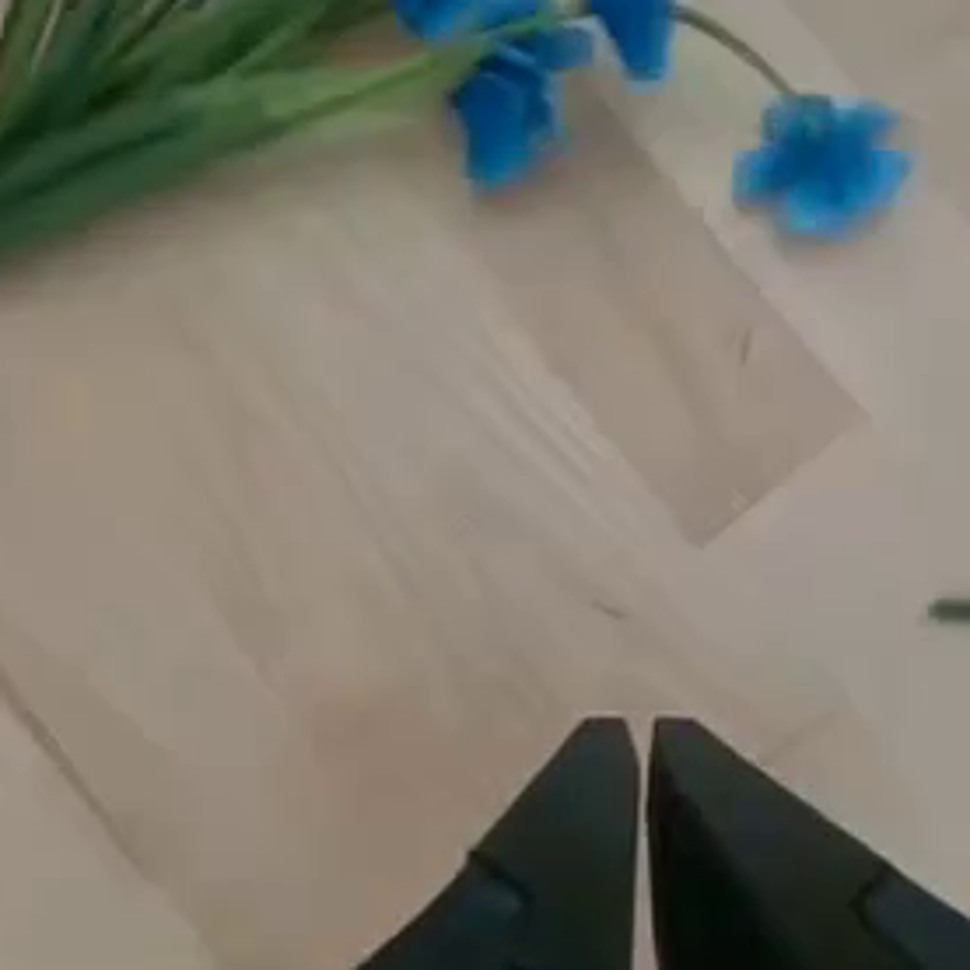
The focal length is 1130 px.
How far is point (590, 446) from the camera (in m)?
0.26
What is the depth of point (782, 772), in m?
0.25
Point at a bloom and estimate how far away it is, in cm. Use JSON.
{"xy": [821, 169], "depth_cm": 24.9}
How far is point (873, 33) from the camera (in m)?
0.26
